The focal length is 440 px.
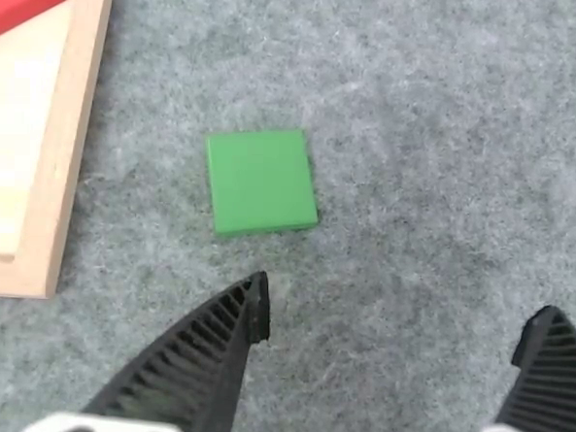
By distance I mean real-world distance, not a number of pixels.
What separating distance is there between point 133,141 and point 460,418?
0.501 ft

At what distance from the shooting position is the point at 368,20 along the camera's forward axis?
191 millimetres

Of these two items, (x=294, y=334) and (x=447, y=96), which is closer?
(x=294, y=334)

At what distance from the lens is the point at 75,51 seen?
15.4 centimetres

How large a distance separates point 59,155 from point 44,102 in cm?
2.8

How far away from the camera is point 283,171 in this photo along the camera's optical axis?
158 mm

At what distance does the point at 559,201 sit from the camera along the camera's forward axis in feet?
0.602

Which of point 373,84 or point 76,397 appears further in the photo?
point 373,84

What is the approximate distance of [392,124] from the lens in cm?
18.0

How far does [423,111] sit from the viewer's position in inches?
7.25

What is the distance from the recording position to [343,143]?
0.573ft

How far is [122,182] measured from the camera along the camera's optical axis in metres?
0.157

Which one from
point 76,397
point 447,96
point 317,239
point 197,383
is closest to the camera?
point 197,383

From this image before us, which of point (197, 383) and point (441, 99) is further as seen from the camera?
point (441, 99)

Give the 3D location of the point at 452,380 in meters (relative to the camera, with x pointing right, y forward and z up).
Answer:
(0.058, 0.158, -0.058)

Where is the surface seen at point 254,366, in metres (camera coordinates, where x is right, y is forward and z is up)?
(-0.011, 0.148, -0.050)

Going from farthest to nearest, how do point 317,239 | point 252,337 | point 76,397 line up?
point 317,239 → point 76,397 → point 252,337

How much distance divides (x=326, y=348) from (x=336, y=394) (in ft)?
0.050

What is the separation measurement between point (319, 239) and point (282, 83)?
0.065 meters

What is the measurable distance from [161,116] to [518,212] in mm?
146

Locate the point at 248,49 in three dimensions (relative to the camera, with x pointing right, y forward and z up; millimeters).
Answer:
(-16, 178, 67)

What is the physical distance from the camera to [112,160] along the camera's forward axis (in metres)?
0.158

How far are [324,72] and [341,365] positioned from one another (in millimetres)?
114
